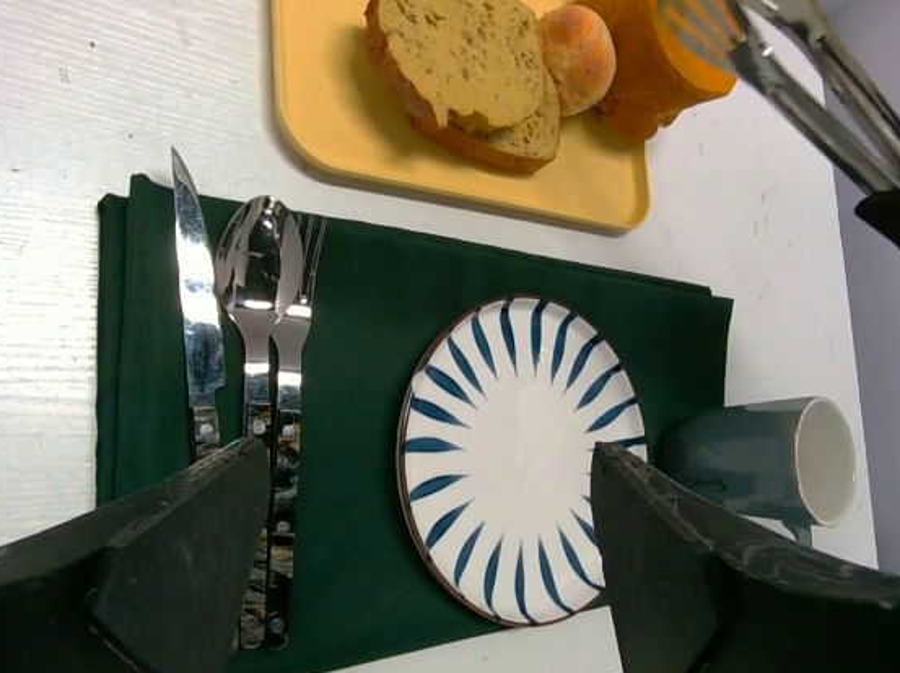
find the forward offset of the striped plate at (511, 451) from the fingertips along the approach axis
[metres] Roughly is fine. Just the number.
0.14
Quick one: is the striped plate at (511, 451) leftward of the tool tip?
no
